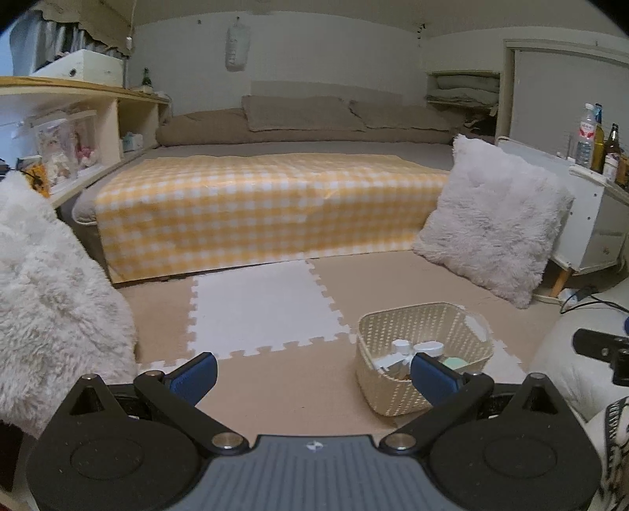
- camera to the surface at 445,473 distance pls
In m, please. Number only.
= 0.046
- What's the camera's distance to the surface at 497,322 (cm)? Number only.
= 55.4
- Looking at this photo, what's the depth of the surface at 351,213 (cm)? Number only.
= 70.5
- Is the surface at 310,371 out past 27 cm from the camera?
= Yes.
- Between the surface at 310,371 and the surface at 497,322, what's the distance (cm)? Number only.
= 42.8
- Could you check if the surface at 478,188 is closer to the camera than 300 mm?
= No.
